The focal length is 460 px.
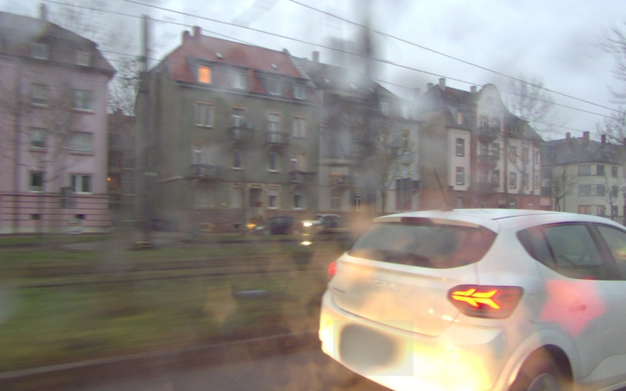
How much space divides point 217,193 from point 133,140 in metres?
35.2

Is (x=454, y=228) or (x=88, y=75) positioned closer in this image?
(x=454, y=228)

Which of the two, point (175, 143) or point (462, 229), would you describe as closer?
point (462, 229)

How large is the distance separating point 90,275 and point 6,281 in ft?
4.58

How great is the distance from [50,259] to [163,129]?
32279 mm

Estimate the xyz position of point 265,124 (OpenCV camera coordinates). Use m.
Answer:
(-4.55, -6.37, 42.91)

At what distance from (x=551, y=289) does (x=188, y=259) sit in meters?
9.51

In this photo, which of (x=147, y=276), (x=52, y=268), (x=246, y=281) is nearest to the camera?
(x=246, y=281)

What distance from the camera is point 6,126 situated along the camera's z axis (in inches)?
1193

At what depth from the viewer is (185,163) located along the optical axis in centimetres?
3822

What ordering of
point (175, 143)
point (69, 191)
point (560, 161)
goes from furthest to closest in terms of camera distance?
point (560, 161) → point (175, 143) → point (69, 191)

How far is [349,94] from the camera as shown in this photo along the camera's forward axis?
6.59 metres

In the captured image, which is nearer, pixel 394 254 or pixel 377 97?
pixel 394 254

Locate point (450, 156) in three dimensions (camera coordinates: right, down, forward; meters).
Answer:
(16.77, -4.58, 58.10)

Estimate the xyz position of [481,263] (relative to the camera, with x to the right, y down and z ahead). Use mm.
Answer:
(985, 385, 2796)

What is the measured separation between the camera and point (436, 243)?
2.75 m

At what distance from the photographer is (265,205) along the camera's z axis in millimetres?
42440

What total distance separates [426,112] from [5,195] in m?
48.5

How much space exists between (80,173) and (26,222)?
8829 mm

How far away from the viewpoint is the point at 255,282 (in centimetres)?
785

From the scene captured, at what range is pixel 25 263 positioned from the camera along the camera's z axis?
391 inches

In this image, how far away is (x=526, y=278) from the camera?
2.95 meters

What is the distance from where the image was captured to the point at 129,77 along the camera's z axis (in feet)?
16.6
